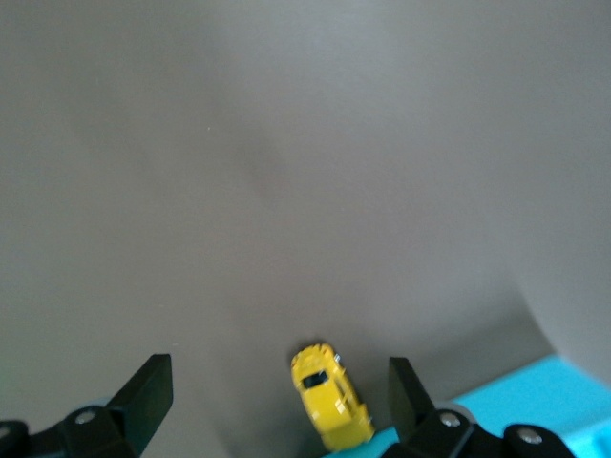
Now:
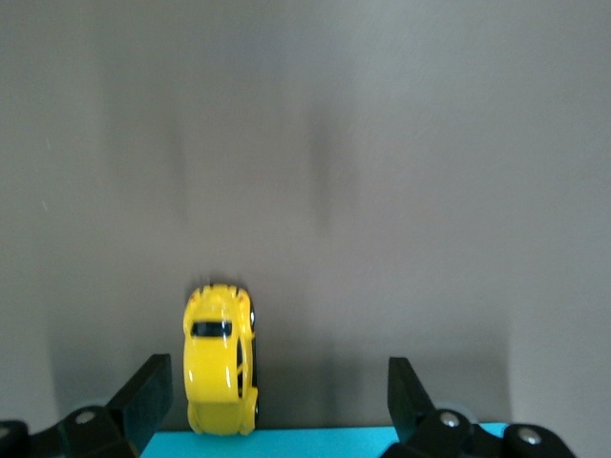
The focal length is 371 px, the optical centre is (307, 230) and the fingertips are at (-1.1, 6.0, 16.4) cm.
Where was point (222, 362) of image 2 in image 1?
[330, 398]
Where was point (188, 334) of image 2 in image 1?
[301, 389]
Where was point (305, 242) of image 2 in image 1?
[349, 293]
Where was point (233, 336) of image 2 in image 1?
[330, 378]
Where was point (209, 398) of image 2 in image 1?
[333, 425]
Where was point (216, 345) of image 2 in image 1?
[321, 389]
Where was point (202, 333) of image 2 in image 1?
[310, 385]
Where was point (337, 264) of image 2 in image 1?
[376, 297]
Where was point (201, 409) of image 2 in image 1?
[332, 435]
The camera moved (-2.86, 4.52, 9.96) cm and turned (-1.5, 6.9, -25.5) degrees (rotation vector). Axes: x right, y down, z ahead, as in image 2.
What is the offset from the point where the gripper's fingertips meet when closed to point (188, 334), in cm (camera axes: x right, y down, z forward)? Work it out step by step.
Match in image 1: (301, 389)
Lens distortion: small
Corrected for the turn = (301, 389) rotated by (1.5, -6.9, 25.5) degrees = (191, 353)
Shift in y = 353 - 334 = 19 px
Pixels from centre = 353 - 230 = 123 px
Depth = (focal length · move down - pixels from centre · move ahead) / shift = (371 · 4.52 - 123 · 9.96) / 19 = (1676.92 - 1225.08) / 19 = 451.84 / 19 = 23.8 cm
Right of the camera = (x - centre x) · depth / focal length = (188 - 307) · 23.8 / 371 = -7.6 cm
Down from the camera = (y - centre y) · depth / focal length = (334 - 230) · 23.8 / 371 = 6.7 cm
From the fingertips = (right, down, depth) - fingertips = (-7.6, 6.7, 23.8) - (-1.1, 6.0, 16.4) = (-6.5, 0.7, 7.4) cm
Would closing now pinch that exact spot? no
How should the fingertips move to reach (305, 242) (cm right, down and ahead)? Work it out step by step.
Match in image 1: (349, 293)
Lens distortion: small
Corrected for the turn = (349, 293) rotated by (1.5, -6.9, 25.5) degrees = (277, 285)
Shift in y = 285 - 242 = 43 px
Pixels from centre = 285 - 230 = 55 px
Depth = (focal length · move down - pixels from centre · move ahead) / shift = (371 · 4.52 - 55 · 9.96) / 43 = (1676.92 - 547.8) / 43 = 1129.12 / 43 = 26.3 cm
Right of the camera = (x - centre x) · depth / focal length = (305 - 307) · 26.3 / 371 = -0.1 cm
Down from the camera = (y - centre y) · depth / focal length = (242 - 230) · 26.3 / 371 = 0.9 cm
From the fingertips = (right, down, depth) - fingertips = (-0.1, 0.9, 26.3) - (-1.1, 6.0, 16.4) = (1.0, -5.1, 9.9) cm
Would closing now pinch that exact spot? no
